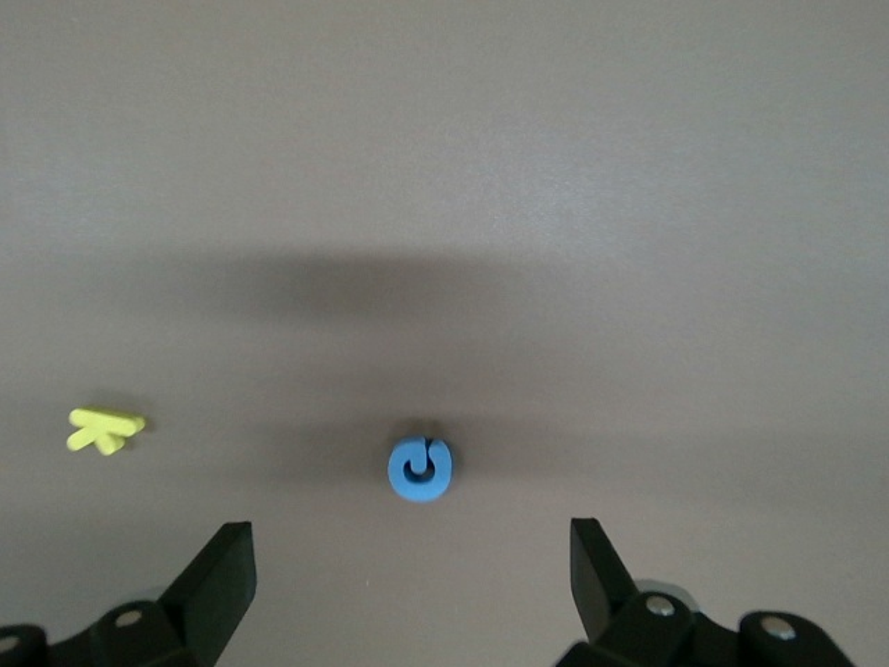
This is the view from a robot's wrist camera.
Prompt: From the viewpoint of someone looking out from the camera, is the yellow letter at (104, 431) on their left or right?
Response: left

Prompt: If I crop the image to keep only what lies right of the gripper, will the yellow letter at (104, 431) still be in the crop?
Response: no

